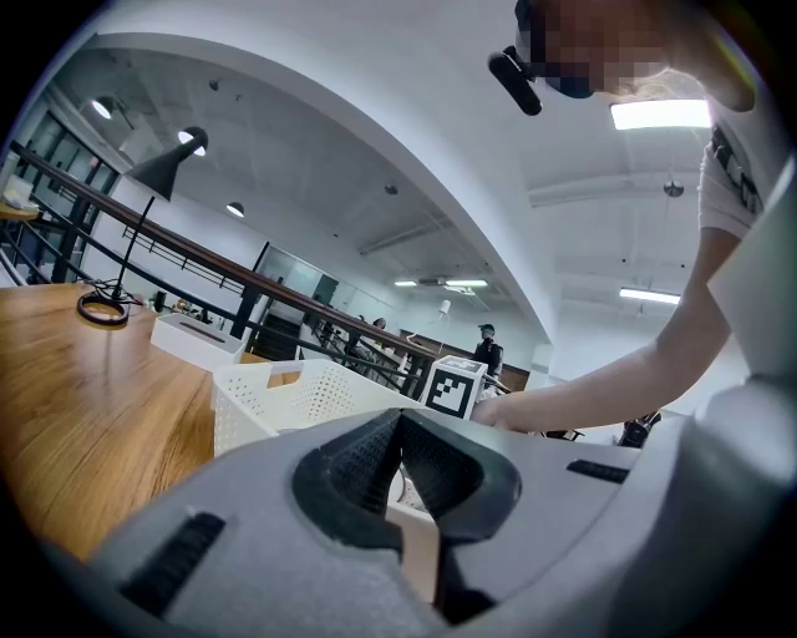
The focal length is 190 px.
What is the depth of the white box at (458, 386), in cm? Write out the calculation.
Physical size ≈ 6.7 cm
Opposite edges: (428, 376), (479, 393)
Size in pixels = √((479 - 428)² + (393 - 376)²) = 54 px
Depth = focal length · physical size / size in pixels = 190 · 6.7 / 54 = 23.6 cm
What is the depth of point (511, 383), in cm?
385.6
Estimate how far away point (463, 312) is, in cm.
526.5
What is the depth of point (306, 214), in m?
4.389
